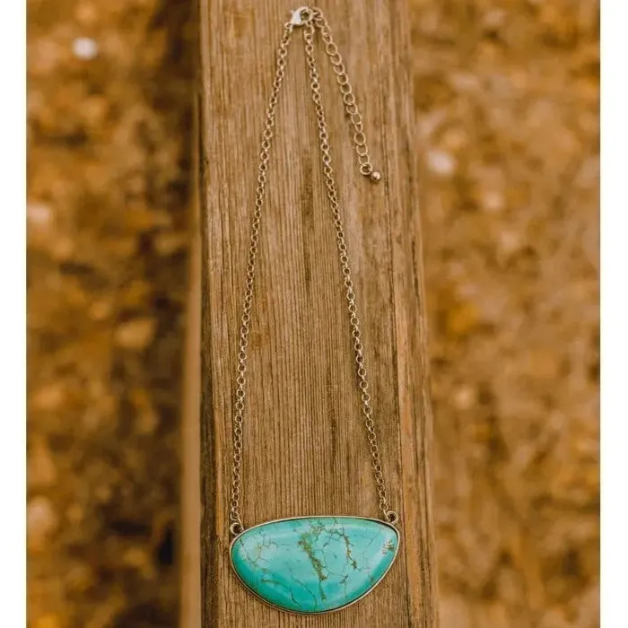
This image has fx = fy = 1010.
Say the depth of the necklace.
15.5 inches.

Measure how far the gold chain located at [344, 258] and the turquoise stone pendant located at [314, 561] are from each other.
4.8 inches.

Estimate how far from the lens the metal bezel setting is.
15.6 inches.

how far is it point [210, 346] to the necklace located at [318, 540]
3.4 inches.

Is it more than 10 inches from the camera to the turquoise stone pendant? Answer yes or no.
Yes.

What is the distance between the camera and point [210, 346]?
16.0 inches.

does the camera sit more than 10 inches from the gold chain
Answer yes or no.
Yes.

